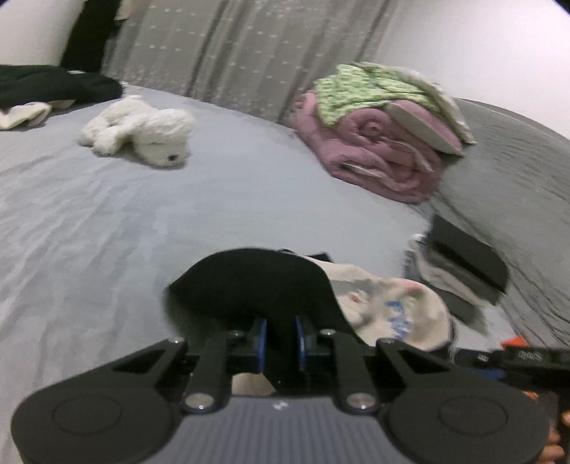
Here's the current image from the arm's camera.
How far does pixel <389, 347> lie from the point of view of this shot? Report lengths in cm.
8.6 cm.
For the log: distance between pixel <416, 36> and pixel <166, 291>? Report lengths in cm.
246.1 cm.
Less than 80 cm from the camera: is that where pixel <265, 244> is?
Yes.
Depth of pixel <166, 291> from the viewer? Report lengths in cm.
27.5 cm.
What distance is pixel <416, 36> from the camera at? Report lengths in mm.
1628 mm.
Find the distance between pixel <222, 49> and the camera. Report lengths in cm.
191.0 cm.
